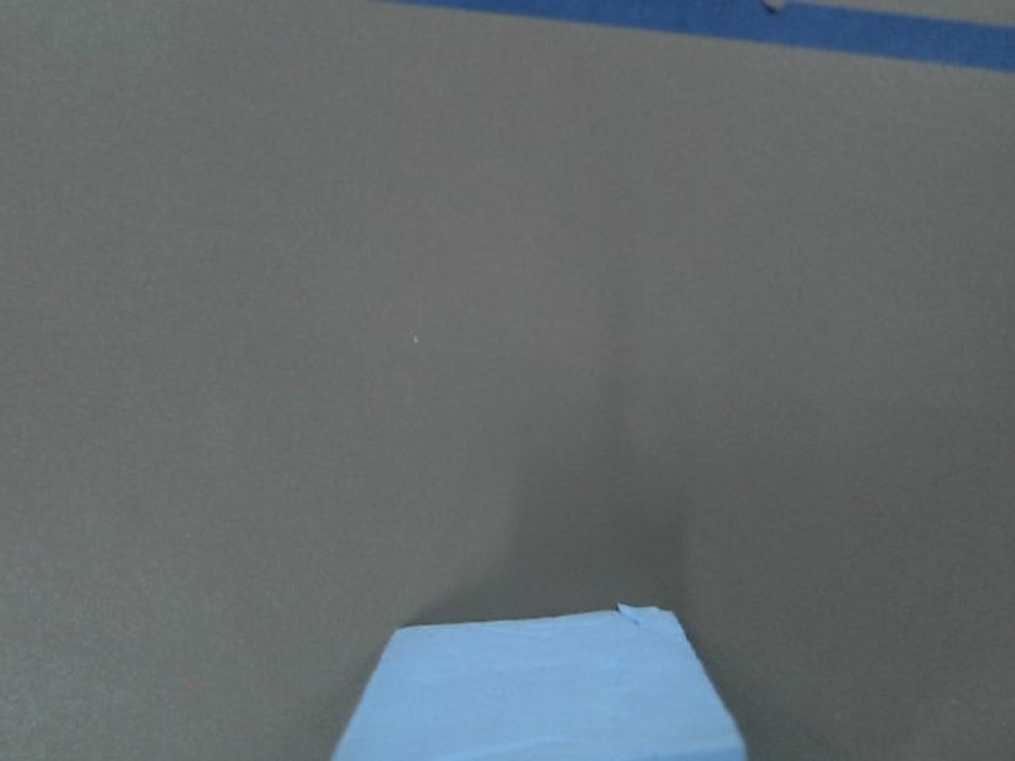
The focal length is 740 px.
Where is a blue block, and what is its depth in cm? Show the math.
Pixel: (608, 685)
Edge pixels: (370, 683), (709, 683)
Span in pixels = 709 − 370 = 339 px
True span ≈ 6.2 cm
Depth = focal length × true span / span in pixels = 740 × 6.2 / 339 = 13.5 cm
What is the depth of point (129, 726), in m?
0.170
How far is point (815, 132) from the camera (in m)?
0.161
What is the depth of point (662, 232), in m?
0.163
